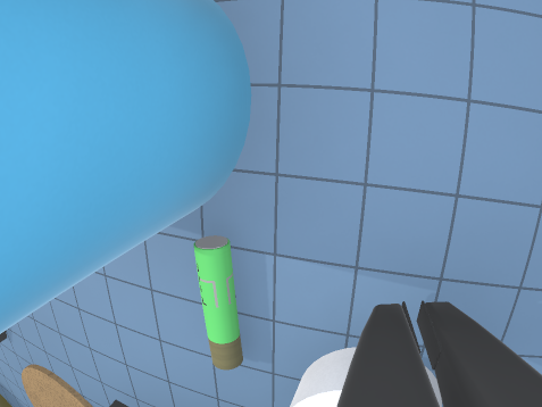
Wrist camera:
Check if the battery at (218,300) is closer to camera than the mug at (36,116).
no
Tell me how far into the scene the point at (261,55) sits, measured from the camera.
about 0.09 m
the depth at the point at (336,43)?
about 0.08 m
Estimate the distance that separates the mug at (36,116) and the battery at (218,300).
about 0.08 m
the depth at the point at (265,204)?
about 0.10 m
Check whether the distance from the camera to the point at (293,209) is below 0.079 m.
no
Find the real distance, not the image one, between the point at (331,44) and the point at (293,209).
about 0.04 m
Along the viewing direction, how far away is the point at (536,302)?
about 0.08 m
